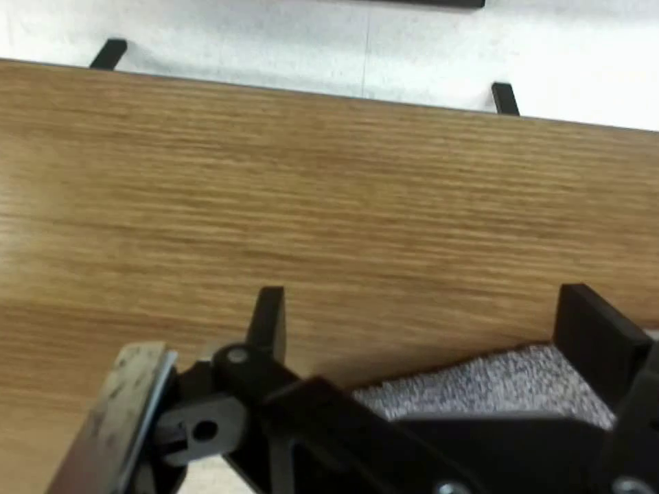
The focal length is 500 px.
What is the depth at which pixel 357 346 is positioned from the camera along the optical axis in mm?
231

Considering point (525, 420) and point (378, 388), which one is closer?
point (525, 420)

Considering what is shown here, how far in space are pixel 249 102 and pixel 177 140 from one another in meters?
0.034

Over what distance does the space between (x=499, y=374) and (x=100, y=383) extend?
0.609 feet

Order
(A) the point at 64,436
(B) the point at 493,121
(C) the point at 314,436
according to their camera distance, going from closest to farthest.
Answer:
1. (C) the point at 314,436
2. (B) the point at 493,121
3. (A) the point at 64,436

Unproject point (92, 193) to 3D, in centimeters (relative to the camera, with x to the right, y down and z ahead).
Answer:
(-10.0, -2.3, 21.5)

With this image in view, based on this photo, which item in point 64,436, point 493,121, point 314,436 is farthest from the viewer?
point 64,436

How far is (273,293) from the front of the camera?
0.483 feet

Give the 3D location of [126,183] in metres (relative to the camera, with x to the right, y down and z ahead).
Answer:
(-0.085, -0.027, 0.213)

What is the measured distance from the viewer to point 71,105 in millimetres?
207

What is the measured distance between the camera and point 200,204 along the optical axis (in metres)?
0.215

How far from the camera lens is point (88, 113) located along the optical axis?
207mm

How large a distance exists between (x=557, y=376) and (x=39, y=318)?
23.6cm

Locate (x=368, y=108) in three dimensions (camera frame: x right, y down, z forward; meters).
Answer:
(0.016, -0.056, 0.204)

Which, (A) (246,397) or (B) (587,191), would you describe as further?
(B) (587,191)

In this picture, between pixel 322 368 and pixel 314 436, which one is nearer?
pixel 314 436

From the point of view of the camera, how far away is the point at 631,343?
0.117m

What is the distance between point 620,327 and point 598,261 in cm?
10.6

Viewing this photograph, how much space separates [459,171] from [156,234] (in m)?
0.132

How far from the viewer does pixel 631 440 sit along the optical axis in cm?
7.9

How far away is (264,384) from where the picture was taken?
0.104 meters

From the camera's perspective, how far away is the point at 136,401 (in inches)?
3.86

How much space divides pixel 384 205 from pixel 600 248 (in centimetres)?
9.6
